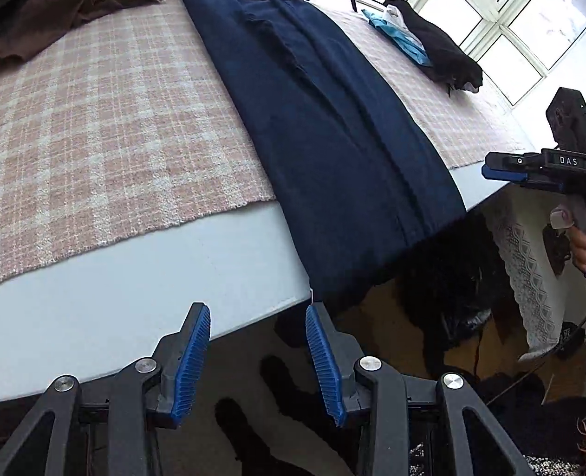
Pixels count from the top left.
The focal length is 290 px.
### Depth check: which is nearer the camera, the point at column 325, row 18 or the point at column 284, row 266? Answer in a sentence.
Of the point at column 325, row 18 and the point at column 284, row 266, the lower depth value goes to the point at column 284, row 266.

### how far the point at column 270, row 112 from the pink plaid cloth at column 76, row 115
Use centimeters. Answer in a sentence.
The actual distance between the point at column 270, row 112 and the pink plaid cloth at column 76, row 115 is close to 18.4 cm.

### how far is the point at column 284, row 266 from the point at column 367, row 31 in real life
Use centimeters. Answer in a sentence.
The actual distance between the point at column 367, row 31 and the point at column 284, row 266 is close to 64.3 cm.

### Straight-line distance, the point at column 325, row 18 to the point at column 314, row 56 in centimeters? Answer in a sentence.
The point at column 314, row 56 lies at a distance from the point at column 325, row 18 of about 20.1 cm.

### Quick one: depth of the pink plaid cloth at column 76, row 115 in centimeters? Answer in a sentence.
The pink plaid cloth at column 76, row 115 lies at roughly 18.3 cm from the camera.

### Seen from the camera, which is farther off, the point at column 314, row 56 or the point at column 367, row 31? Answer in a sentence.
Measured from the camera, the farther of the point at column 314, row 56 and the point at column 367, row 31 is the point at column 367, row 31.

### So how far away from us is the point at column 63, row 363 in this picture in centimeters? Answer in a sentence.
The point at column 63, row 363 lies at roughly 12.1 cm from the camera.

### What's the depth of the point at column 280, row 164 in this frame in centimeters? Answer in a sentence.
The camera is separated from the point at column 280, row 164 by 23.6 cm.

